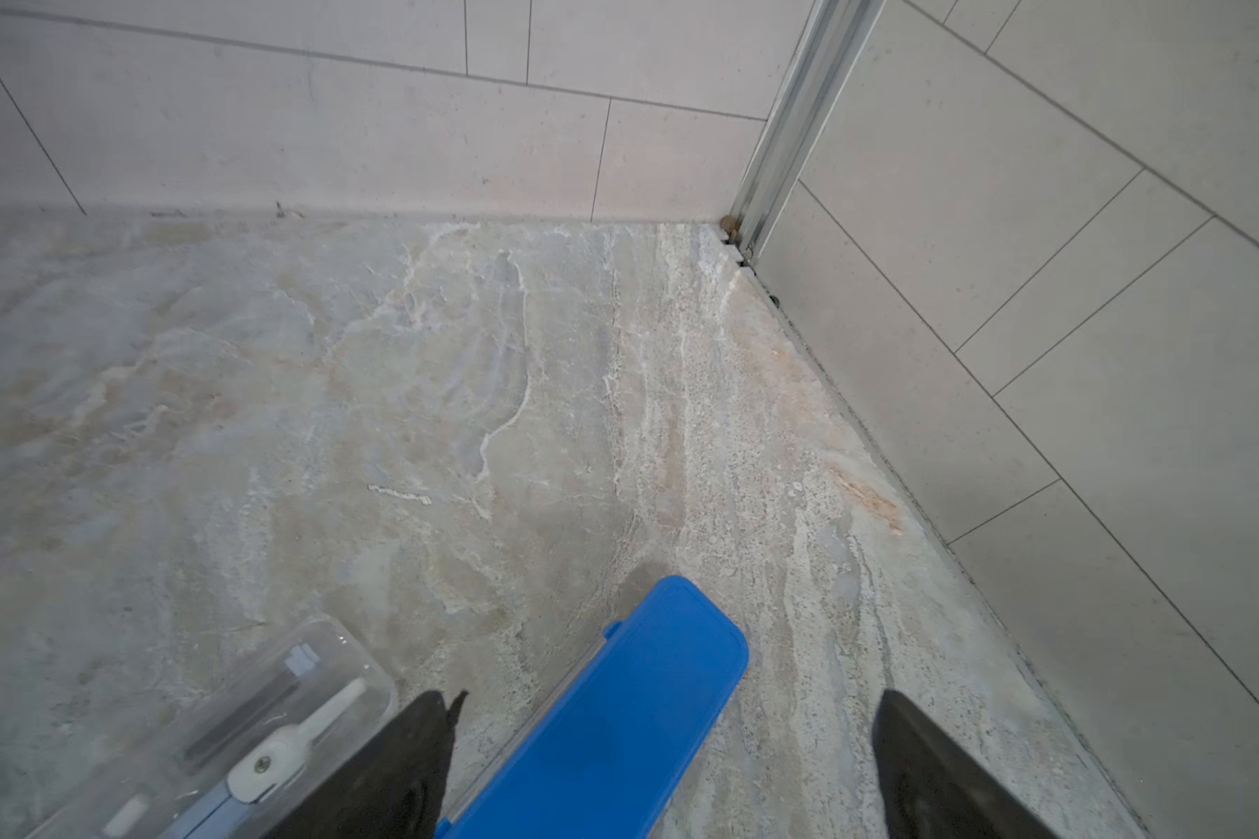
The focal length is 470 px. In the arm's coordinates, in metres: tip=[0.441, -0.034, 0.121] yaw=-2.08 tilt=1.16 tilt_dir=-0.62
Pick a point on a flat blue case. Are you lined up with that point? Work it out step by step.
Flat blue case: pixel (620, 719)
Where the gripper would land if lowered straight down: (594, 764)
Offset right in the picture ~ 0.008 m
Offset up in the picture ~ 0.014 m
Picture right, in the arm's axes = (cos(yaw), sin(yaw)) = (cos(-2.08), sin(-2.08)) = (-0.487, -0.873)
Picture up, in the arm's axes = (-sin(yaw), cos(yaw)) = (0.873, -0.487)
Move = offset right * picture right + offset up * picture up = 0.008 * (-0.487, -0.873) + 0.014 * (0.873, -0.487) = (0.008, -0.014) m
Goal = tip + move = (0.441, -0.034) + (0.008, -0.014) = (0.449, -0.048) m
Distance to move = sqrt(0.008**2 + (-0.014)**2) = 0.016 m
Lined up (within 0.02 m)? 0.016 < 0.02, so yes
